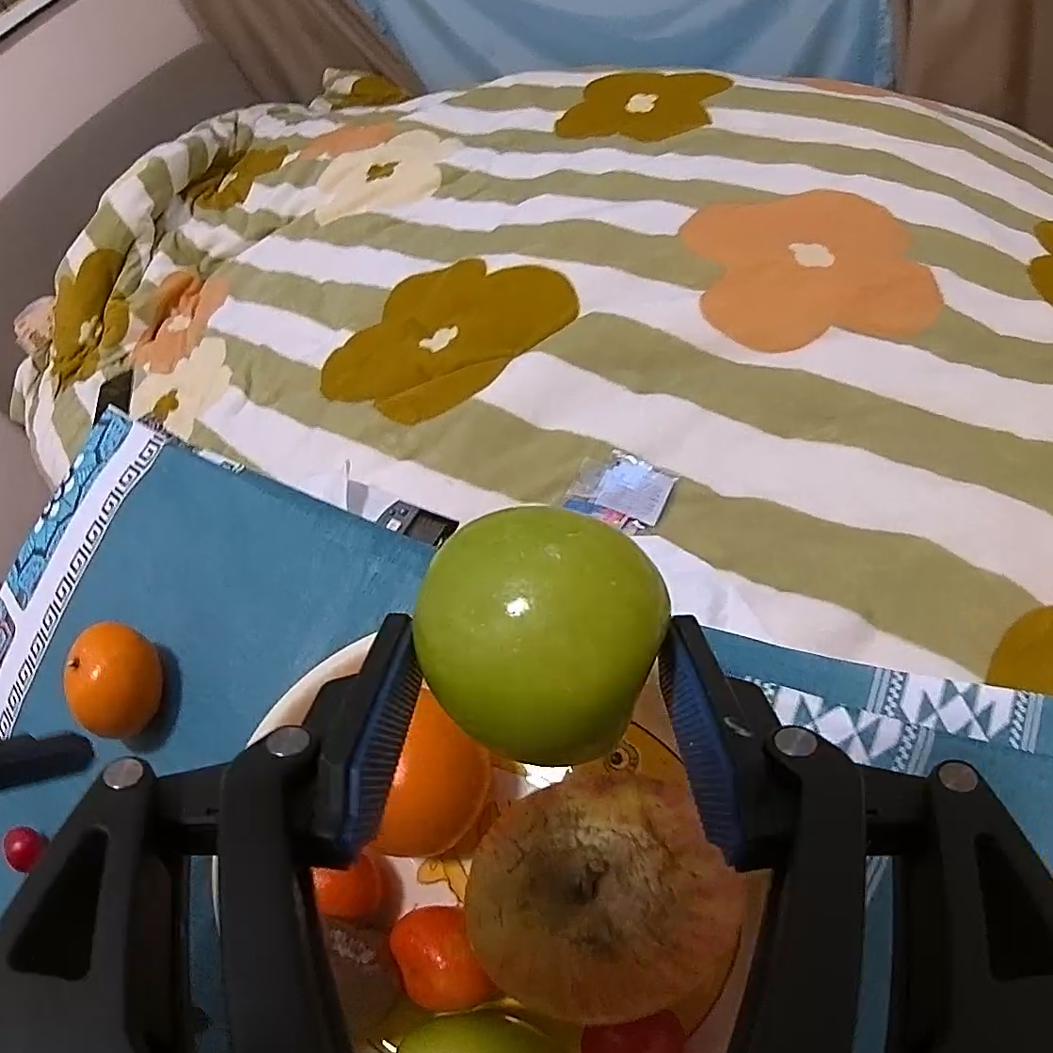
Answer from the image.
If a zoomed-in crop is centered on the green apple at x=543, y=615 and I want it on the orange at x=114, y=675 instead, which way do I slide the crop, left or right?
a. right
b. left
b. left

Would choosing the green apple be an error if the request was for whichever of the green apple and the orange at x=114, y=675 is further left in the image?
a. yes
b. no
a. yes

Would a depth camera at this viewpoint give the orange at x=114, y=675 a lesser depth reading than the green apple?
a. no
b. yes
a. no

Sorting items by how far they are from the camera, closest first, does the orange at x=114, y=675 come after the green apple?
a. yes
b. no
a. yes

